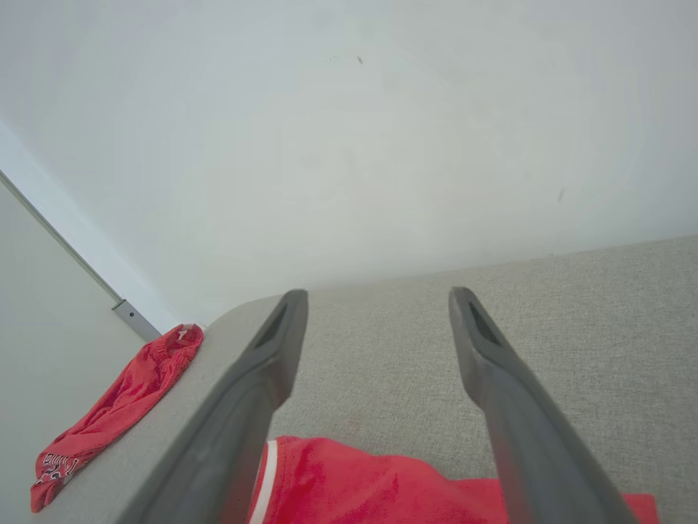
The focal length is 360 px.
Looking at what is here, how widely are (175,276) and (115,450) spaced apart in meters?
0.647

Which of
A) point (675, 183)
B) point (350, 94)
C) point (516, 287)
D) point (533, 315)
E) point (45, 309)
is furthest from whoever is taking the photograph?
point (45, 309)

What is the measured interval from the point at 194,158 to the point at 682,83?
29.12 inches

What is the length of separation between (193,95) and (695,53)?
26.86 inches

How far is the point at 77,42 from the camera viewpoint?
719mm

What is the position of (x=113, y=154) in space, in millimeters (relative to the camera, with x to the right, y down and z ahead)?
(-513, -234, 854)

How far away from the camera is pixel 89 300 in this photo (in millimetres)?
1054

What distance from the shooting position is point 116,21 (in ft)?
2.128

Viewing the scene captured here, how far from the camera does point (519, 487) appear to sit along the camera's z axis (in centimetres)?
5.7

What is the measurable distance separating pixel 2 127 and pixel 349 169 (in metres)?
1.053

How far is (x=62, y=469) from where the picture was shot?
17.90 inches

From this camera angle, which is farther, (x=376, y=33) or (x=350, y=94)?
(x=350, y=94)

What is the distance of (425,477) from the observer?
0.184 meters

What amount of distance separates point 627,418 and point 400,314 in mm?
223

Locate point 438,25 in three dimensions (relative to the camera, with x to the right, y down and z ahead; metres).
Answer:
(0.101, -0.265, 0.407)

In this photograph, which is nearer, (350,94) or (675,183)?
(675,183)

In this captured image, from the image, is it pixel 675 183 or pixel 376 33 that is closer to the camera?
pixel 675 183

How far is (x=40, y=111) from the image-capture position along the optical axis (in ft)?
2.997

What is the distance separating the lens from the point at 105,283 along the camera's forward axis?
43.00 inches

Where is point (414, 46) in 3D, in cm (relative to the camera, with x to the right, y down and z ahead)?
(7.8, -25.4, 43.1)

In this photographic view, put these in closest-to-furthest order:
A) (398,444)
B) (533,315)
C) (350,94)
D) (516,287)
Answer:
(398,444), (533,315), (516,287), (350,94)

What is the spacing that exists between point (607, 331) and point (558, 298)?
55 mm

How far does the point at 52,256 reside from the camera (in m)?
1.022
